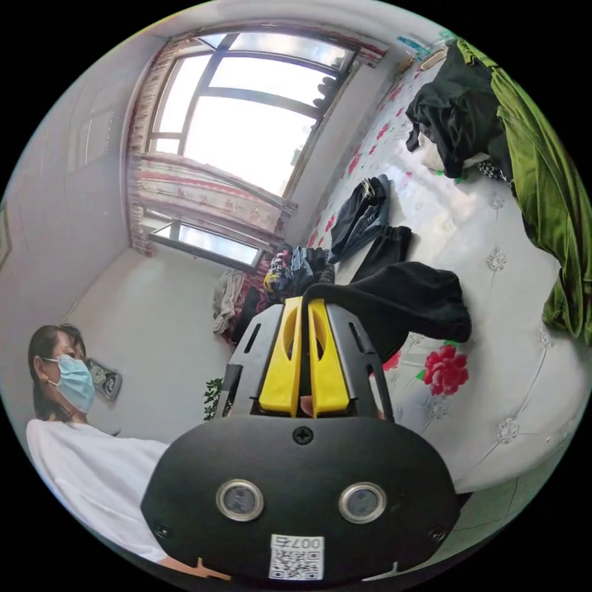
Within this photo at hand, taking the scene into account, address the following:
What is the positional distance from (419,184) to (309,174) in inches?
52.32

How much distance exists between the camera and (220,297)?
1.723m

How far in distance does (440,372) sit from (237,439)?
300 mm

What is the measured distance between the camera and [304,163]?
4.203ft

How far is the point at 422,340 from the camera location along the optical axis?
257 mm

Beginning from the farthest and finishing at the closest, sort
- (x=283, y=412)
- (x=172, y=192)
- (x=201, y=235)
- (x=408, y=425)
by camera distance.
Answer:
(x=201, y=235), (x=172, y=192), (x=408, y=425), (x=283, y=412)

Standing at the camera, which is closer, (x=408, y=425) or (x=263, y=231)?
(x=408, y=425)

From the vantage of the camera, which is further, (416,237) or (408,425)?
(416,237)

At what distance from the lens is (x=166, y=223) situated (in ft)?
5.786

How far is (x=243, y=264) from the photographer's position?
1.764 meters

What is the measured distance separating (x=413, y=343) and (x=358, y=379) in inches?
11.22

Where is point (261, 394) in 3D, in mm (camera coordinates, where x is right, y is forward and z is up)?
(-14, 63, -37)

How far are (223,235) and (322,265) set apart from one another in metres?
1.578

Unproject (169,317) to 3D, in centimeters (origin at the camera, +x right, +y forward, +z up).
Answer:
(-139.3, 160.2, -17.6)

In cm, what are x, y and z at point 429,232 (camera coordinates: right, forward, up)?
(29.6, 30.0, 15.3)

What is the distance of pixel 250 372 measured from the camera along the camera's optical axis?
7.0 cm

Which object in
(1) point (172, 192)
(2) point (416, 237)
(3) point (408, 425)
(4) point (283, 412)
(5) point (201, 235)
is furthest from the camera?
(5) point (201, 235)

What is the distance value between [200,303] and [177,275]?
0.567 metres

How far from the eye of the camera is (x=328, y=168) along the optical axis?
4.281ft

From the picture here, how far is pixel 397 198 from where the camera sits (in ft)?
1.472

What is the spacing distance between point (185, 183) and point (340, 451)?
2140 millimetres

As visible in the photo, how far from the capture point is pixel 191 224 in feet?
5.858

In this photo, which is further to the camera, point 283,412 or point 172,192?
point 172,192
